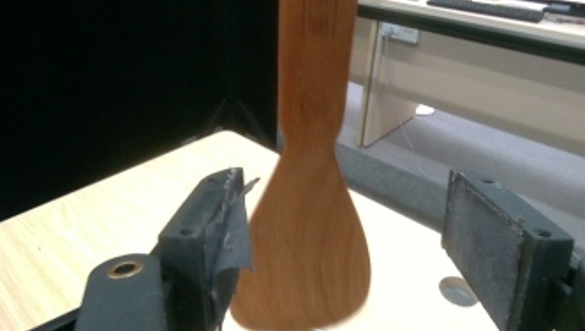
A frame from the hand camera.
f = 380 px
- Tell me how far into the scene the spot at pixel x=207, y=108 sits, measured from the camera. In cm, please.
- 170.5 cm
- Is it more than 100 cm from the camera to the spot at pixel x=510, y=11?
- yes
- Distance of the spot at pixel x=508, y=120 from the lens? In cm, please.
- 168.0 cm
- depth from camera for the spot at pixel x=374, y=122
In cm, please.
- 224.3 cm
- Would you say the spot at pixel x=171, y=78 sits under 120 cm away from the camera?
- no
